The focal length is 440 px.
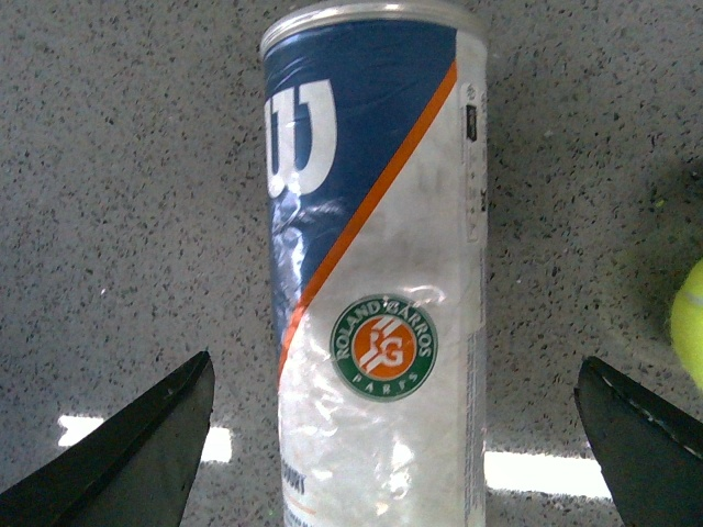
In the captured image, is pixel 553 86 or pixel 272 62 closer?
pixel 272 62

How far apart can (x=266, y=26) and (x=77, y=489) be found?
0.19 metres

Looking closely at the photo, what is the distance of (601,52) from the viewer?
0.556 ft

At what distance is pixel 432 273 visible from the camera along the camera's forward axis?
0.376ft

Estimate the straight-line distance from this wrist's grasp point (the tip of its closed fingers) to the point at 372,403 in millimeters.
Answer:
23

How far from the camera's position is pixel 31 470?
23.2cm

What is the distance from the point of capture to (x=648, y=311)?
6.82 inches

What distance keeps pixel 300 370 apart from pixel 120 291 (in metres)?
0.14

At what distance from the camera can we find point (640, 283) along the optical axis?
6.81 inches

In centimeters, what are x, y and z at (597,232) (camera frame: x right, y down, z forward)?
(9.8, -1.5, 17.4)

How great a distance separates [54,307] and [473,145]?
0.716ft

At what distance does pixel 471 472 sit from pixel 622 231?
4.50 inches

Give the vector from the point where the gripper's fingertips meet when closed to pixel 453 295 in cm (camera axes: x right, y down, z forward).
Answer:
(1.9, -1.5, 1.6)

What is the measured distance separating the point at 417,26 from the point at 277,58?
0.124ft

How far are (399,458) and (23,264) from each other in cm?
21.5

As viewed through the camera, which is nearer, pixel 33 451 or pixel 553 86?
pixel 553 86

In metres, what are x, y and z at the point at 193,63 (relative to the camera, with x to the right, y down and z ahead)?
(-0.072, -0.094, 0.197)

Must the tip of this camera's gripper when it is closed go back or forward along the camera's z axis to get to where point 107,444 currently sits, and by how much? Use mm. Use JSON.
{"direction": "back", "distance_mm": 32}

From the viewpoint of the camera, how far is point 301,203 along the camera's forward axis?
4.57 inches

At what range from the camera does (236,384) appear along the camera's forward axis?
20.7 cm

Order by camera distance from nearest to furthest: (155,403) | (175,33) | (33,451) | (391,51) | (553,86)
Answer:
(155,403) < (391,51) < (553,86) < (175,33) < (33,451)

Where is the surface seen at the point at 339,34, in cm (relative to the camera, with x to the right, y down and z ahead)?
(-0.3, -5.8, 10.7)

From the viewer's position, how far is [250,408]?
0.21 metres

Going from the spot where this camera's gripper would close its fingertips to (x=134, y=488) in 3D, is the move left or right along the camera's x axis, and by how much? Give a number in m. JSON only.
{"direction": "left", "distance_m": 0.043}

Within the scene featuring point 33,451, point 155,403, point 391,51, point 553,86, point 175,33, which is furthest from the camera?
point 33,451

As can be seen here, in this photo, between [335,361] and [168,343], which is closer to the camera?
[335,361]

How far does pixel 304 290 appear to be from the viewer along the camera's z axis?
4.66 inches
